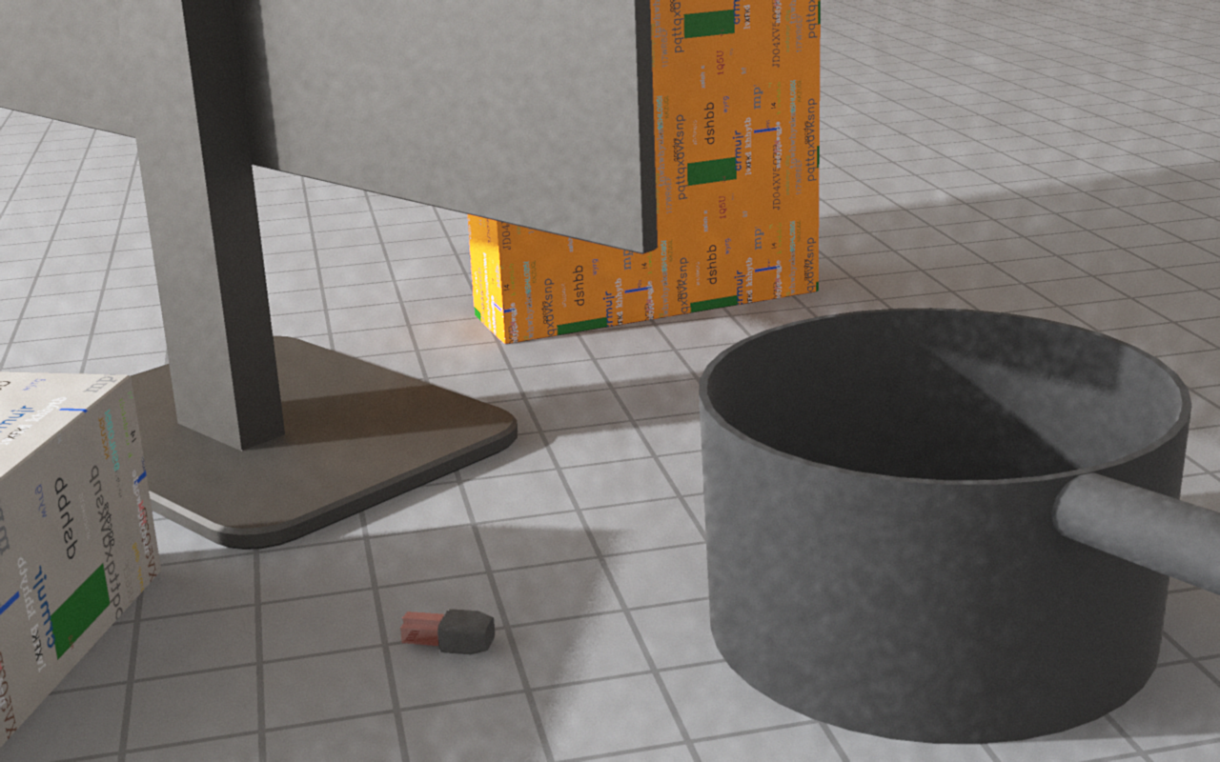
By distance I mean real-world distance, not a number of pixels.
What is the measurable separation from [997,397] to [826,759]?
0.192 meters

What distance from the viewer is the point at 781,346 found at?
0.629m

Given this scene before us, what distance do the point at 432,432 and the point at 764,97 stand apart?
11.78 inches

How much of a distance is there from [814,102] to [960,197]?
0.276 meters

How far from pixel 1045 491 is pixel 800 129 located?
0.479 metres

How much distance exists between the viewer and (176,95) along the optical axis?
0.700 m

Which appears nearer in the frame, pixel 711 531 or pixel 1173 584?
pixel 711 531

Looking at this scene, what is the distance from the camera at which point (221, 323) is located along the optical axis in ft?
2.394

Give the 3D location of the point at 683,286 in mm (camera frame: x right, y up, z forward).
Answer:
(43, 56, 936)

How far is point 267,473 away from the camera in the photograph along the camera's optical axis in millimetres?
725

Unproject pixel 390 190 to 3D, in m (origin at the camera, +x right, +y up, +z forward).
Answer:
(-0.091, 0.078, 0.657)

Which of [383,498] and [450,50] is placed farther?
[383,498]

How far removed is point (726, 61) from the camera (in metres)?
0.900

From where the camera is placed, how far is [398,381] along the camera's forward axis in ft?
2.720

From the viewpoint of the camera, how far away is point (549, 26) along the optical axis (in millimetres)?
565

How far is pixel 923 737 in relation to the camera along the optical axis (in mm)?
523

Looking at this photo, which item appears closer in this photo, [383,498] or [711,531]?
[711,531]
